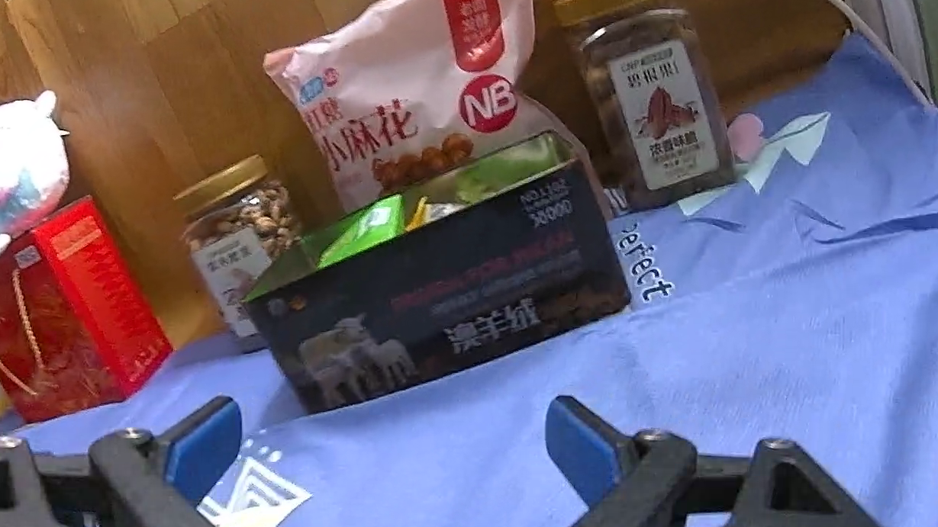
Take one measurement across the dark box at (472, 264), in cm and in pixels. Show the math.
Physical size ≈ 19.6 cm
Opposite edges: (268, 344), (602, 214)
Size in the image = √((602 − 268)² + (344 − 214)²) = 358 px
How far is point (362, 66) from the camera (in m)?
0.42
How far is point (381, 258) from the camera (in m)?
0.29
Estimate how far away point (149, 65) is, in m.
0.51
